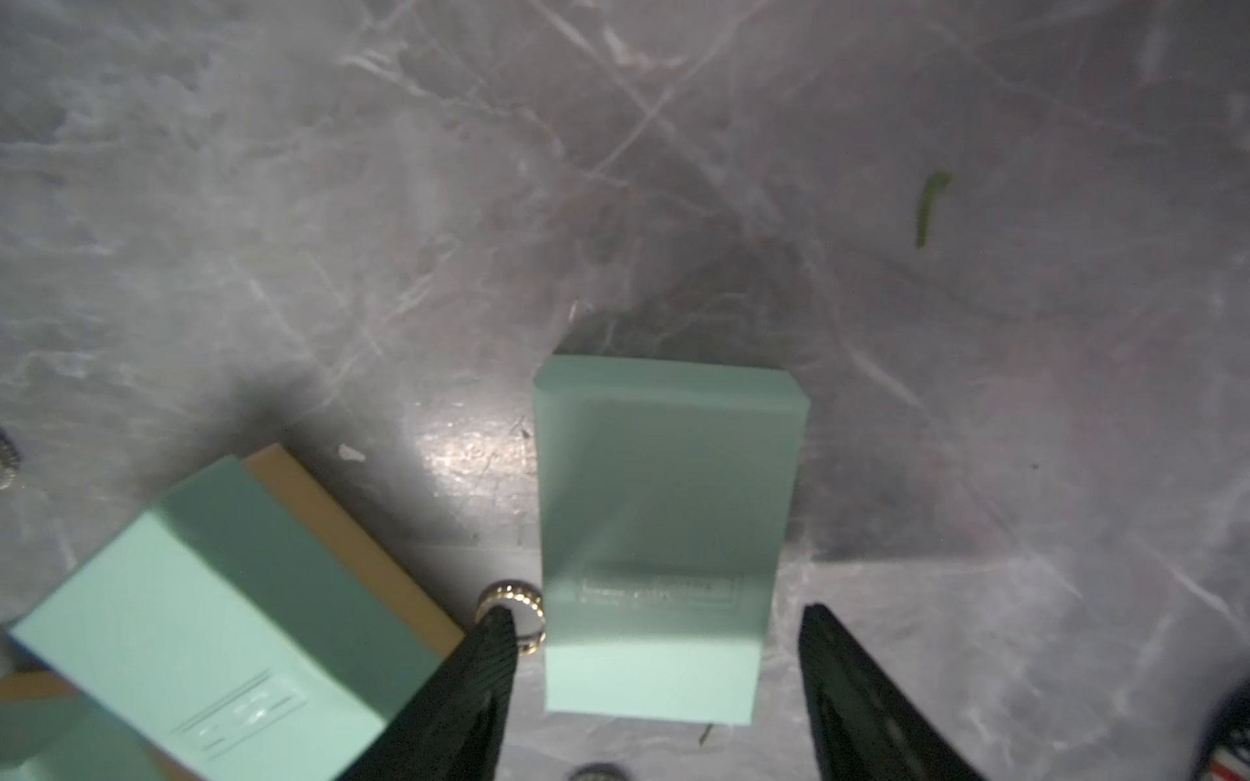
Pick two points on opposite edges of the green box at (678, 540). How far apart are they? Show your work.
True size: about 4.7 cm
Edge pixels: (541, 530), (780, 549)
Apparent size = sqrt((780 - 541)^2 + (549 - 530)^2) = 240 px
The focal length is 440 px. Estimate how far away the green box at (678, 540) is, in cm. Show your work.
Distance from the camera = focal length * true size / apparent size = 440 * 4.7 / 240 = 8.6 cm
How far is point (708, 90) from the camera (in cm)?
7.9
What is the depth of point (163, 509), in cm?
7.8
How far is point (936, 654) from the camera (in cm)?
11.8
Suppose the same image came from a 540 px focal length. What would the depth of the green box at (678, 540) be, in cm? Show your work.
Distance from the camera = focal length * true size / apparent size = 540 * 4.7 / 240 = 10.6 cm
